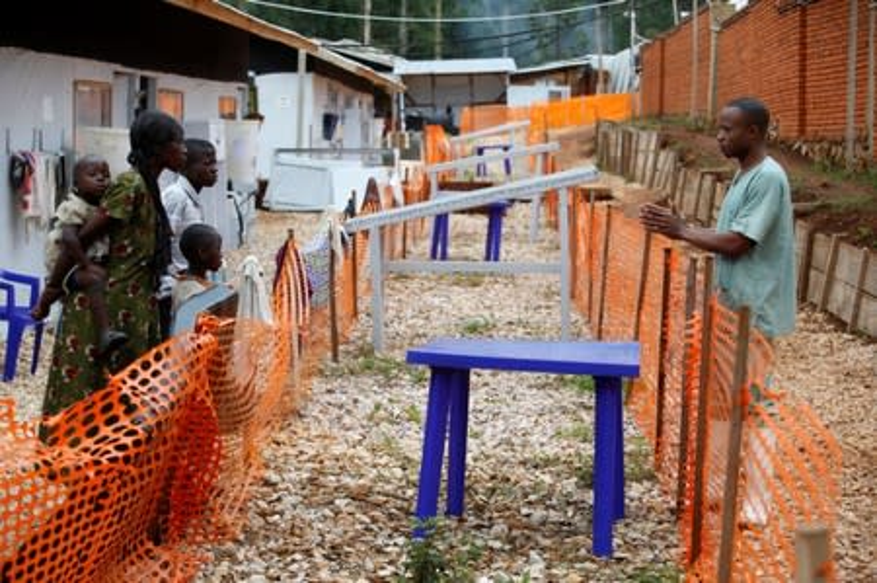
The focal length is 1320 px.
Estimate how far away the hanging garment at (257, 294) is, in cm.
628.5
